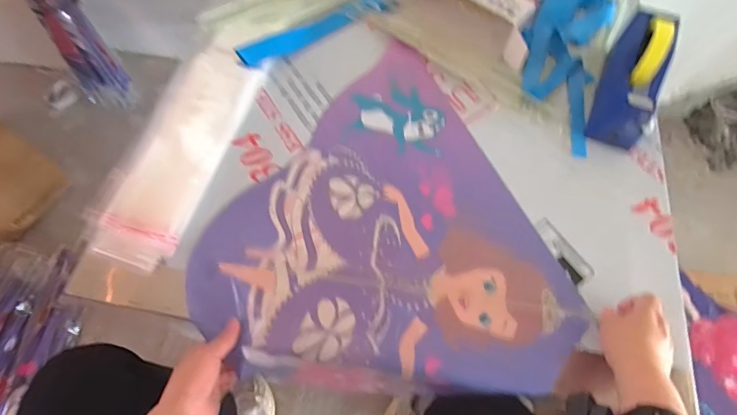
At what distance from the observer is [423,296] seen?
1.862ft

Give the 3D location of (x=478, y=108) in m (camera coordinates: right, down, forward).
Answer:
(0.176, -0.159, 0.694)

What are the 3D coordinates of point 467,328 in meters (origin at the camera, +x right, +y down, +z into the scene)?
(0.123, 0.150, 0.551)

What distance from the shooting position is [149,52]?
1.171 metres

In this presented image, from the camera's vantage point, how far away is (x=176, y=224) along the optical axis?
1.937 feet

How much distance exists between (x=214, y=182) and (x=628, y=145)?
617 millimetres

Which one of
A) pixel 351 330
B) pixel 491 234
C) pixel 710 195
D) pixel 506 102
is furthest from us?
pixel 710 195

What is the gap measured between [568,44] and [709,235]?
666 mm

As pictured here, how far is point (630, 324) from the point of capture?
49.2 cm

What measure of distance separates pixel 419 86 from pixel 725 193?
3.019 feet

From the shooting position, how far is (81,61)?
106.3cm

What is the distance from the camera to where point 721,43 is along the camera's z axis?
978 mm

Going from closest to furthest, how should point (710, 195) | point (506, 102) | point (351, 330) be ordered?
point (351, 330)
point (506, 102)
point (710, 195)

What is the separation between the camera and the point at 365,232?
23.85 inches

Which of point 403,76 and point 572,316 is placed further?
point 403,76

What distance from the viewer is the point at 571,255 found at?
594mm

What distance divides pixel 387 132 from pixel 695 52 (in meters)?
0.841

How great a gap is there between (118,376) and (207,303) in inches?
5.25

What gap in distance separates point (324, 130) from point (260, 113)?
104 millimetres

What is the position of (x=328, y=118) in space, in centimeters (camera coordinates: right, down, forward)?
(-6.4, -14.2, 68.4)

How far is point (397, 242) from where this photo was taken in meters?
0.601

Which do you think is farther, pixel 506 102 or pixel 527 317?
pixel 506 102

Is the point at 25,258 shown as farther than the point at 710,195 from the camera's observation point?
No
